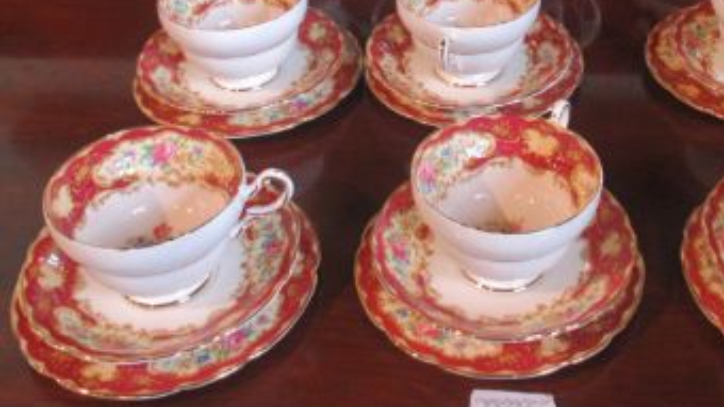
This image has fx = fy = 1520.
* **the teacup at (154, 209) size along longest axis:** 0.133 m
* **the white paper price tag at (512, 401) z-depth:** 0.755 m
